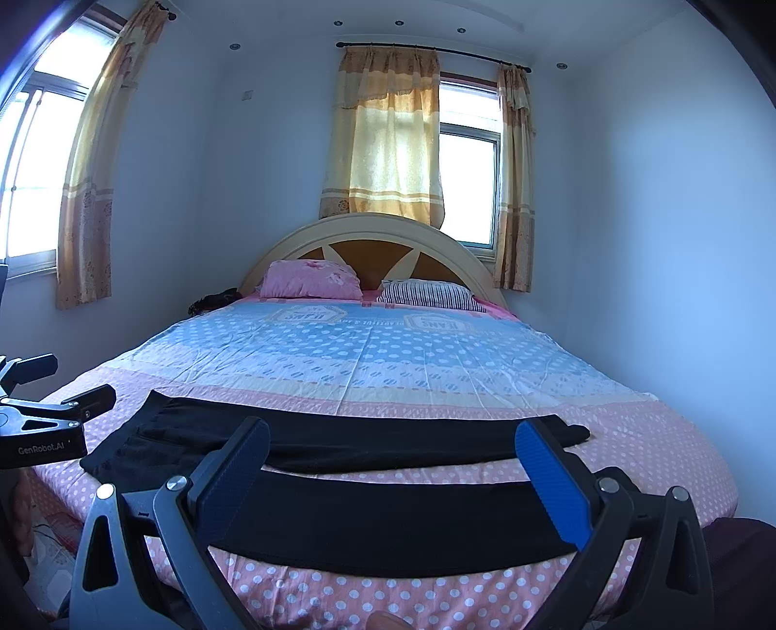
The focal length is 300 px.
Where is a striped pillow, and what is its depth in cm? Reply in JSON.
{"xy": [437, 294], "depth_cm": 173.2}
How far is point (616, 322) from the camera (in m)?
1.481
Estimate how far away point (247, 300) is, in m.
1.570
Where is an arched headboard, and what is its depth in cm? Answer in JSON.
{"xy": [381, 245], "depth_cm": 195.5}
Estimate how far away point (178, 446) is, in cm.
34.9
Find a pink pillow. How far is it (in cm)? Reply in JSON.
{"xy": [286, 278], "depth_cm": 158.7}
